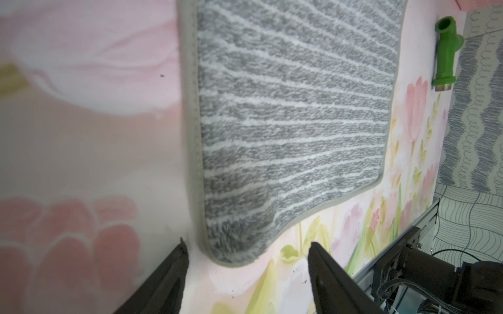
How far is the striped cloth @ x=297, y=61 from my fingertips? Close to 11.3 cm.
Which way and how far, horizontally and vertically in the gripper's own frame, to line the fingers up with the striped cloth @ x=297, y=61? It's 3.2 cm to the right and 8.6 cm up in the gripper's frame.
